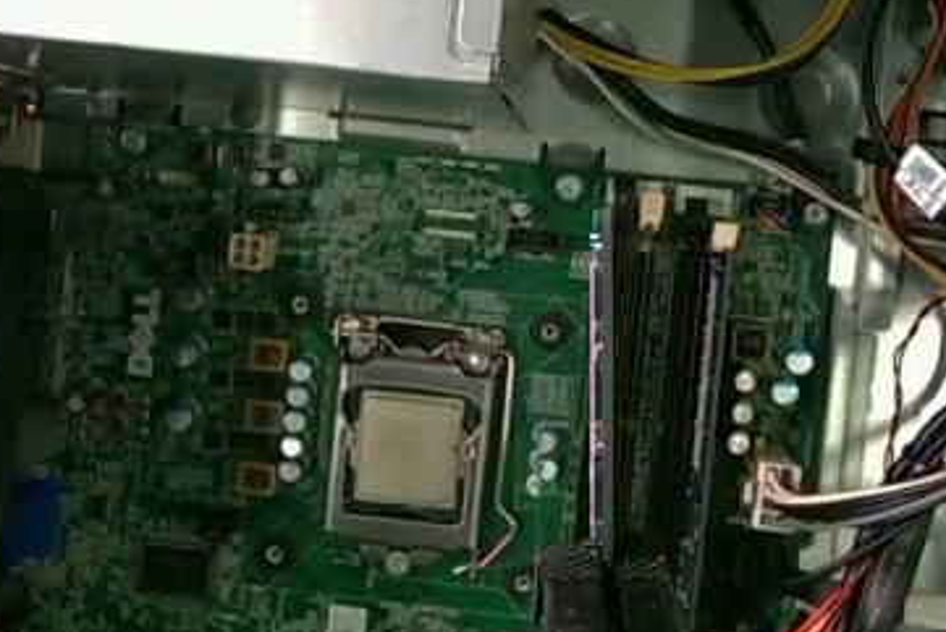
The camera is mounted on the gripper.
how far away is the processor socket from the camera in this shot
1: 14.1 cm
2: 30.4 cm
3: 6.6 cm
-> 2
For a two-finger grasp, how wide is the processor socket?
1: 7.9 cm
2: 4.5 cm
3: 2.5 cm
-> 2
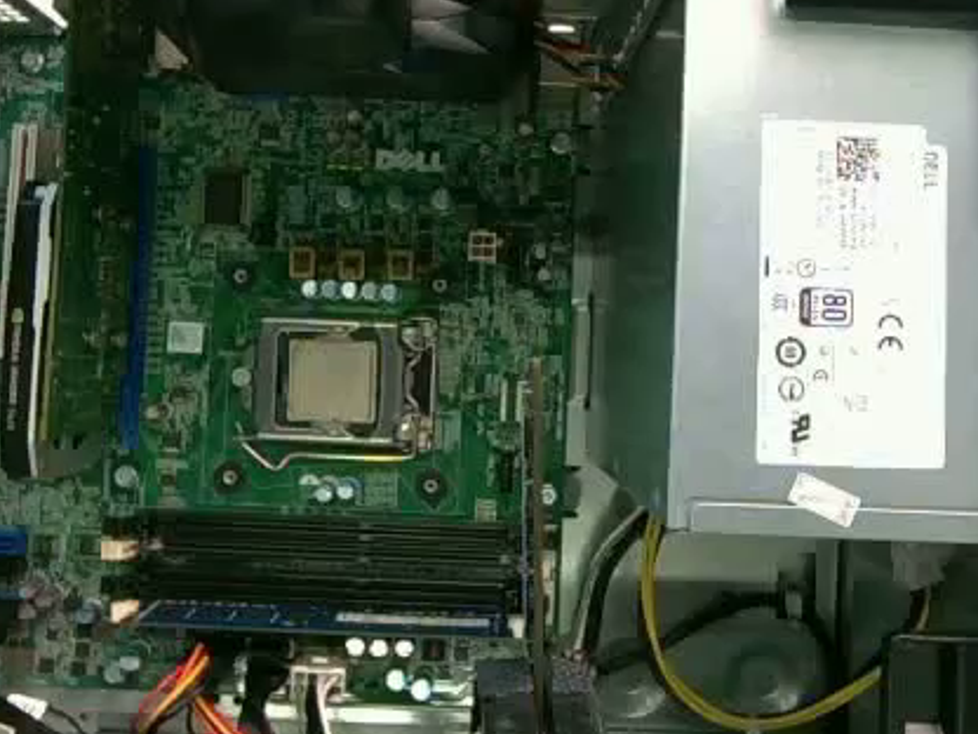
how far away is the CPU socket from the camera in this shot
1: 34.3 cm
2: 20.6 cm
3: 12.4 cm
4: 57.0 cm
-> 1
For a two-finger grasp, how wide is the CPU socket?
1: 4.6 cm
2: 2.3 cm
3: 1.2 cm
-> 1
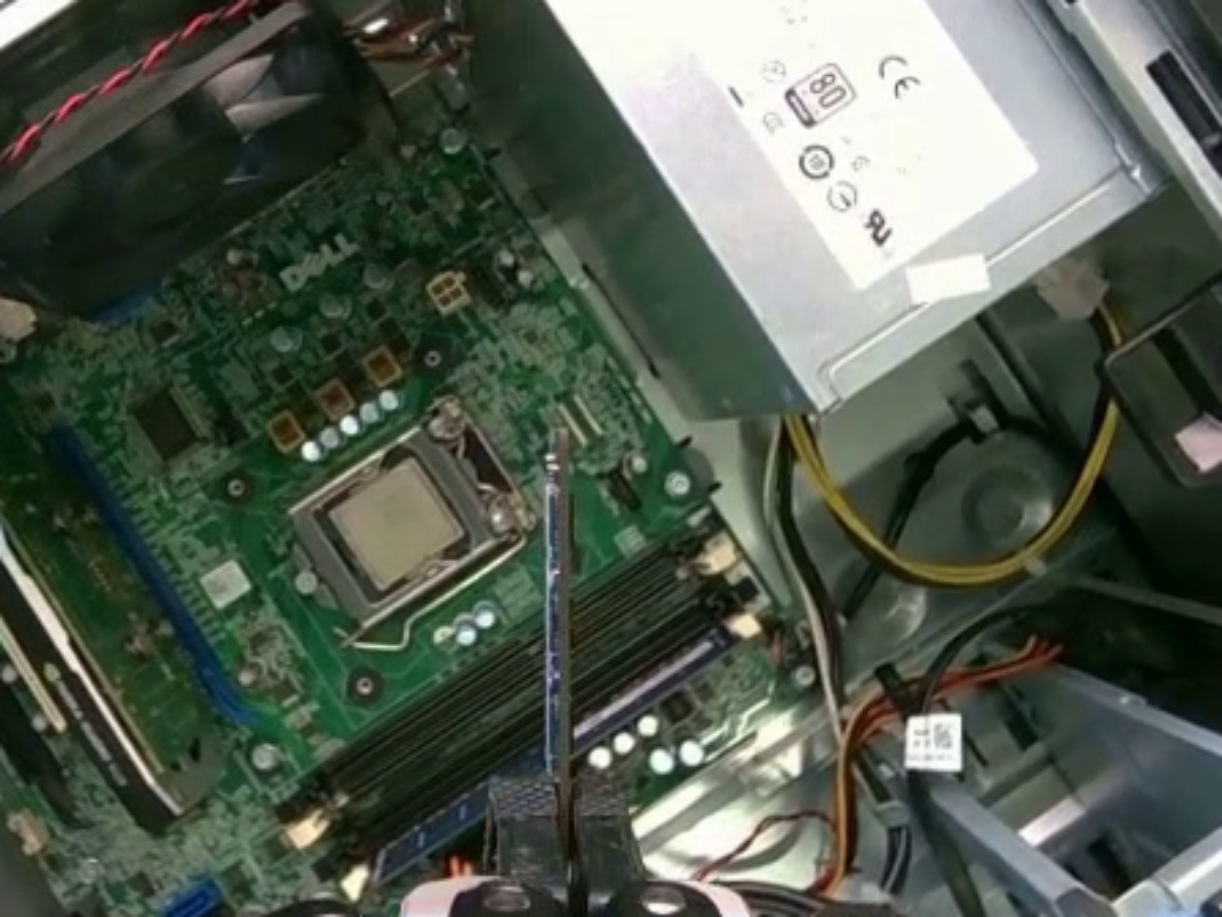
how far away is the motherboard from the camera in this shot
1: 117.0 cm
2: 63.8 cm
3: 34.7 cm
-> 3
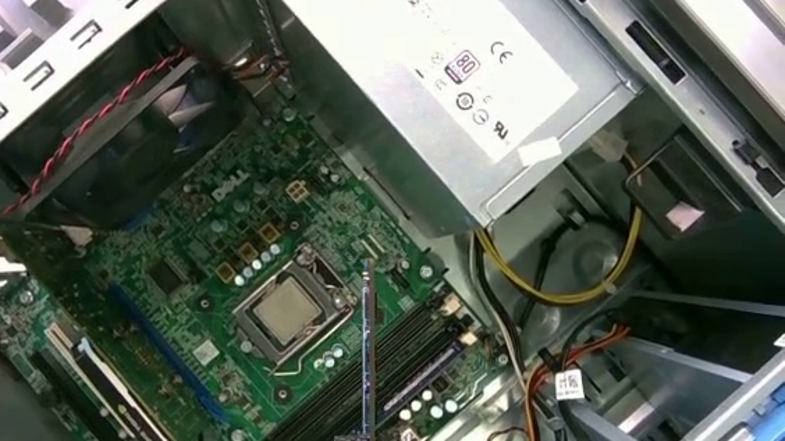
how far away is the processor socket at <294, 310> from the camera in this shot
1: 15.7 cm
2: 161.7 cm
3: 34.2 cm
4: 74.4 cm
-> 3
